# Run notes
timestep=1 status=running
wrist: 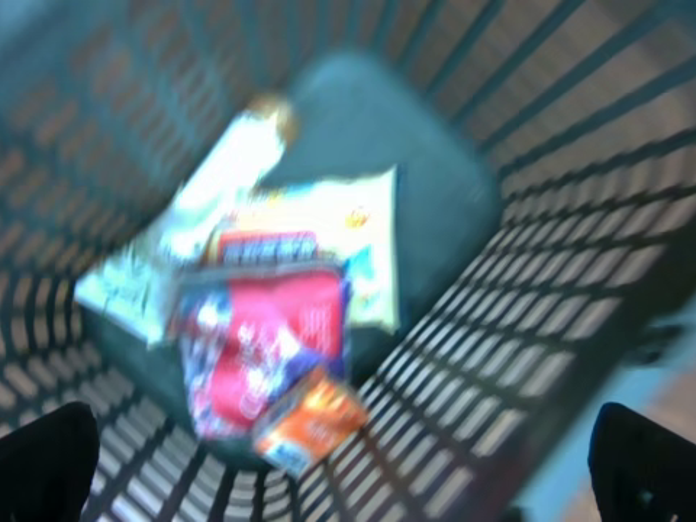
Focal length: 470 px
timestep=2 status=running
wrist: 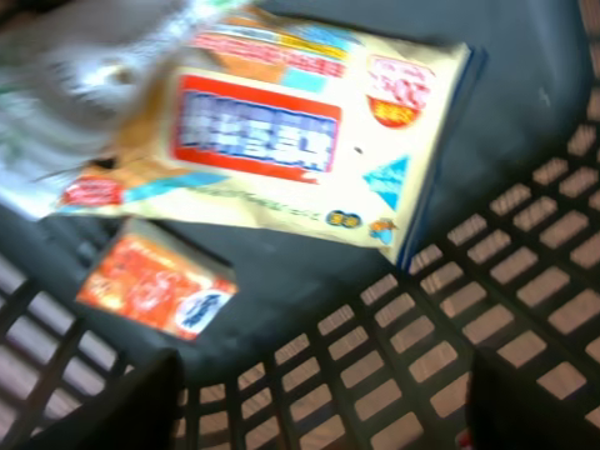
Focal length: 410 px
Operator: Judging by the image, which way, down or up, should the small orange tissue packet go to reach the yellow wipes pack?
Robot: up
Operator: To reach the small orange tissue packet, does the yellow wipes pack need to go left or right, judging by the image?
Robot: left
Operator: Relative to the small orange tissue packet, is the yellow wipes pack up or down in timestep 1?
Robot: up
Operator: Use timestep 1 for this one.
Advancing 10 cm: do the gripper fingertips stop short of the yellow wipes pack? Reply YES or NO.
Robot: YES
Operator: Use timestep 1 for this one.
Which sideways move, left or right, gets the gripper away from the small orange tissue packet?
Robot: right
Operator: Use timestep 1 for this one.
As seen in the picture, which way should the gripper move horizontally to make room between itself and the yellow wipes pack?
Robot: right
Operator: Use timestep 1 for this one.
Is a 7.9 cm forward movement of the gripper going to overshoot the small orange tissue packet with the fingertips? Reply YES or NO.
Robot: NO
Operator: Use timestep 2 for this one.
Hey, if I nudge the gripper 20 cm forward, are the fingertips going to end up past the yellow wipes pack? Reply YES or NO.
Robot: YES
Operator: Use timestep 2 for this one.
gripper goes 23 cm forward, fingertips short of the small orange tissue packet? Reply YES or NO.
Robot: NO
